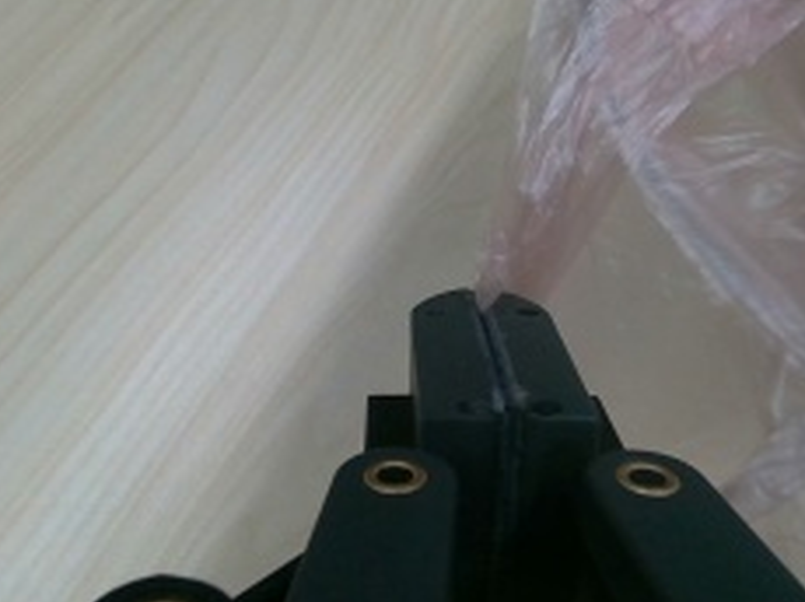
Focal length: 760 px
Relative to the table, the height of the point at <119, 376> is 0.0 cm.
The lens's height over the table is 23.2 cm.
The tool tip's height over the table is 12.9 cm.
